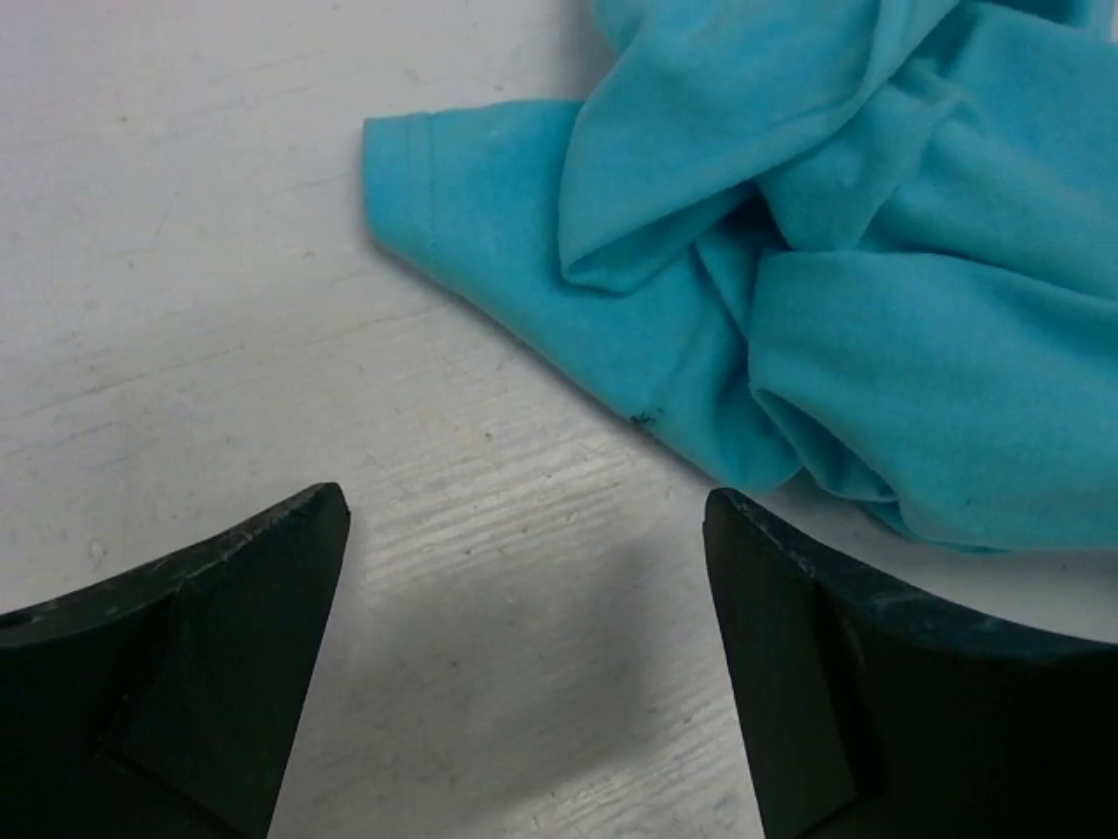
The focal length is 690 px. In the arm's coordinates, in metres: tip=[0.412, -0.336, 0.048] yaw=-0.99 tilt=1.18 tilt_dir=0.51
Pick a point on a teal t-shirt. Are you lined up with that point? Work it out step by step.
Teal t-shirt: at (839, 315)
Spot straight below the gripper: (508, 522)
Offset right in the image ≈ 0.063 m
Offset up in the image ≈ 0.036 m
Image right, in the arm's axes = (cos(yaw), sin(yaw)) = (cos(-0.99), sin(-0.99)) = (0.549, -0.836)
Image up, in the arm's axes = (-sin(yaw), cos(yaw)) = (0.836, 0.549)
Move = offset right × image right + offset up × image up = 0.063 × (0.549, -0.836) + 0.036 × (0.836, 0.549) = (0.065, -0.033) m
Target = tip + move = (0.412, -0.336) + (0.065, -0.033) = (0.477, -0.369) m
Distance to move = √(0.065² + (-0.033)²) = 0.073 m
Lined up (within 0.02 m)? 0.073 ≥ 0.02, so no
